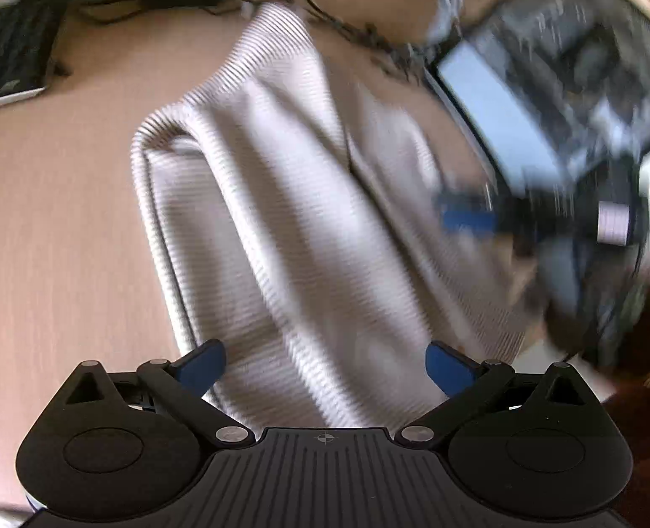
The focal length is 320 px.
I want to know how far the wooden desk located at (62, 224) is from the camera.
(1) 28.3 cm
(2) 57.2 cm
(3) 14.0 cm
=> 3
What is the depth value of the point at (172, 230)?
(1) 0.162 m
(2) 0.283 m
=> 1
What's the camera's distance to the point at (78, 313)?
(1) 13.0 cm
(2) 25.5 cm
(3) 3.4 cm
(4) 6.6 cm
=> 1
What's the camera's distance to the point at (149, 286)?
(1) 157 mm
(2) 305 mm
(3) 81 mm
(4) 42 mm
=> 1
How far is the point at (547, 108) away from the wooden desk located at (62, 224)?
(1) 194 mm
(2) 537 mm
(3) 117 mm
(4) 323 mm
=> 2
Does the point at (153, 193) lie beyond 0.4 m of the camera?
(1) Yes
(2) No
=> 2
